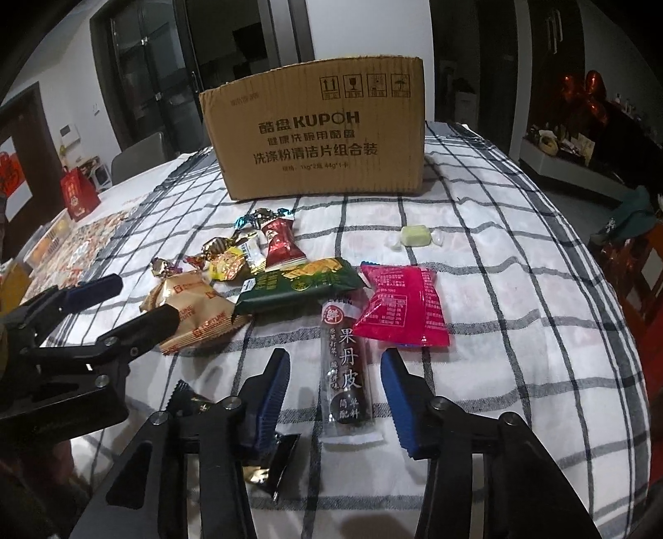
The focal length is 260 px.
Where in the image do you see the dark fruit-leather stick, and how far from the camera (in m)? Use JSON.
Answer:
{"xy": [346, 369], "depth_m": 0.130}

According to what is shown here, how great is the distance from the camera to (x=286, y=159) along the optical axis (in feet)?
0.802

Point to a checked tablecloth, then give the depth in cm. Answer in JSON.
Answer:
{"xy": [497, 232], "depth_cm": 20.7}

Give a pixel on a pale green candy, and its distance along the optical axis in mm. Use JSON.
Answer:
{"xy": [414, 236], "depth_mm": 203}

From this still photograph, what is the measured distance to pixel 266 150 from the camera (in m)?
0.238

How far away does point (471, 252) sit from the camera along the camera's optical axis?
196 millimetres

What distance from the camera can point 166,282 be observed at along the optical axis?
155mm

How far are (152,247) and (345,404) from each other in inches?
12.18

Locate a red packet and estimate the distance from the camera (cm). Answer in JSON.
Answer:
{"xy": [282, 242], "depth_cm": 20.4}

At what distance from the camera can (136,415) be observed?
128 millimetres

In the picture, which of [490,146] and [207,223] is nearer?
[207,223]

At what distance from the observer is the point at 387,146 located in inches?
8.64

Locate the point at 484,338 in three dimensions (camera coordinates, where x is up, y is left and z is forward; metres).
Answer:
(-0.035, -0.097, 0.144)

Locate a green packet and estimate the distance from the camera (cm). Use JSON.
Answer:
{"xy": [298, 286], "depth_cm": 16.1}

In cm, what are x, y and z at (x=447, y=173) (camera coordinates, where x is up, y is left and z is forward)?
(15.1, -15.1, 29.7)

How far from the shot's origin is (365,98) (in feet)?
0.604

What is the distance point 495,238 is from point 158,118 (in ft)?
6.677

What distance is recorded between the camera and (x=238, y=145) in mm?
235

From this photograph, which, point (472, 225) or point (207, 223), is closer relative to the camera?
point (472, 225)

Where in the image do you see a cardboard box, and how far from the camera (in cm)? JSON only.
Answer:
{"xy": [315, 129], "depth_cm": 21.5}

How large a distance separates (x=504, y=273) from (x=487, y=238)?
46 mm

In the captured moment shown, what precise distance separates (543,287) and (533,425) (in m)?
0.116

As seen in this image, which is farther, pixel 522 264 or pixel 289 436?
pixel 522 264
